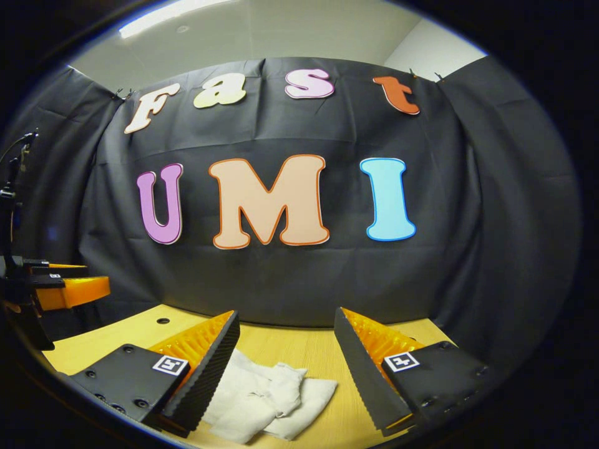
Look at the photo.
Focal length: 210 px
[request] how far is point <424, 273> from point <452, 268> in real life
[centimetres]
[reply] 12.8 centimeters
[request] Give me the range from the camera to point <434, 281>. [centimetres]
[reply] 54.2 centimeters
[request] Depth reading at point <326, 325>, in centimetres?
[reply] 60.0 centimeters
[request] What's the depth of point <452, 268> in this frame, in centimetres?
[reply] 53.6 centimeters
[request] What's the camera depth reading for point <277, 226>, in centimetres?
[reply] 59.7 centimeters
